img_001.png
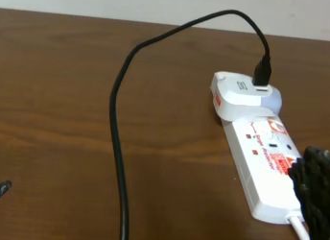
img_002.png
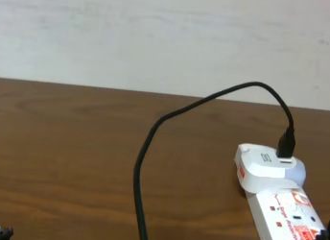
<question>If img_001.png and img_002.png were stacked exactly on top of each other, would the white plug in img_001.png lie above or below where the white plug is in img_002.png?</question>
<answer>above</answer>
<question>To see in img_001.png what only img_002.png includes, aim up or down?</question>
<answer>up</answer>
